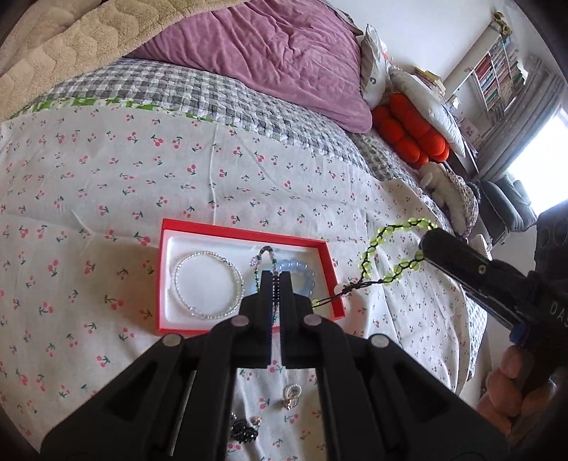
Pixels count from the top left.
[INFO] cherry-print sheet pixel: (107, 184)
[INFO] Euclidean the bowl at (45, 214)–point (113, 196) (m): Bowl not visible.
